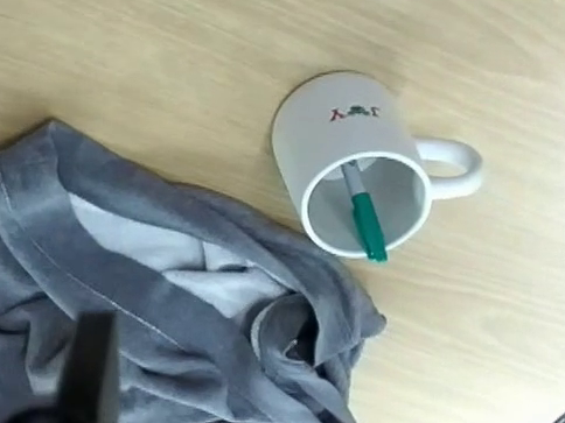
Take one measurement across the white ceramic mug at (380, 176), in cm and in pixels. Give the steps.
True size ≈ 13.1 cm
Endpoints: (312, 78), (418, 229)
Apparent size = √((418 − 312)² + (229 − 78)²) = 184 px
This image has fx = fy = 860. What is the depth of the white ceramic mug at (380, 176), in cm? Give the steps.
Depth = focal length × true size / apparent size = 860 × 13.1 / 184 = 61.2 cm
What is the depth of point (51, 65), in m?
0.602
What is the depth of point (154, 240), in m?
0.691
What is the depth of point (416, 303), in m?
0.768
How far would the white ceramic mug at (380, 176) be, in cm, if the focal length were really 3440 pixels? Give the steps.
Depth = focal length × true size / apparent size = 3440 × 13.1 / 184 = 244.9 cm
